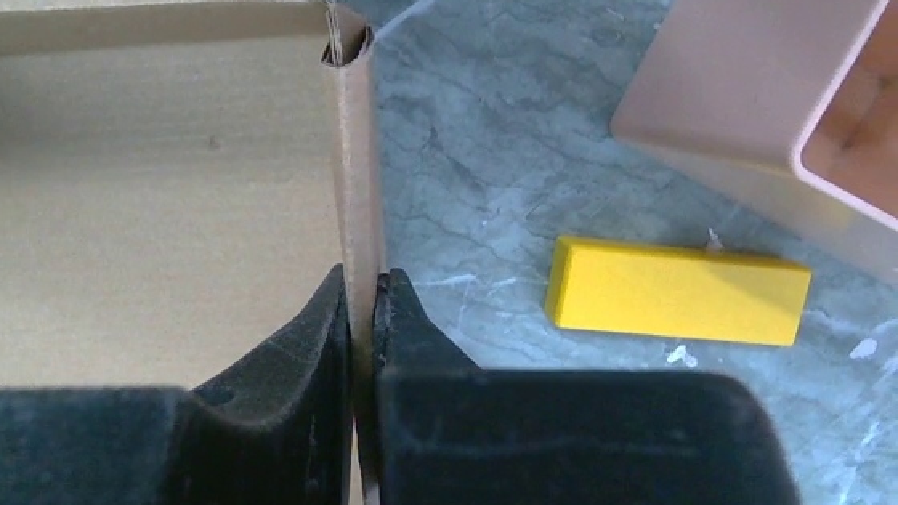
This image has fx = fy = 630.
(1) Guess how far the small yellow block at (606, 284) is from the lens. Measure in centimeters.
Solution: 20.6
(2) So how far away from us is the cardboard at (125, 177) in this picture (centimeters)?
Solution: 17.8
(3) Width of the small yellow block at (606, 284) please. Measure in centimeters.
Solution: 3.0
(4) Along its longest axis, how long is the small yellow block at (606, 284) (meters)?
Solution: 0.088
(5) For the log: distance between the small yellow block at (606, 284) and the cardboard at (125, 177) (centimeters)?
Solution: 15.2
